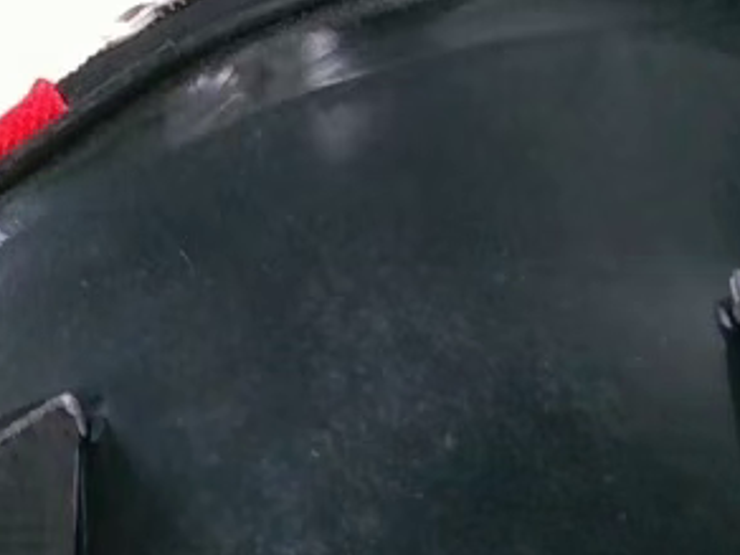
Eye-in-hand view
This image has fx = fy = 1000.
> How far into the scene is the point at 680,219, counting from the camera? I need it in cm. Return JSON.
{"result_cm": 10.6}
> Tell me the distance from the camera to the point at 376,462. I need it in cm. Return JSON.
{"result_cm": 9.6}
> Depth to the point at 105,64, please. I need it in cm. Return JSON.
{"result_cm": 11.2}
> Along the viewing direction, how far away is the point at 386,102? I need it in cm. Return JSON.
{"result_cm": 11.1}
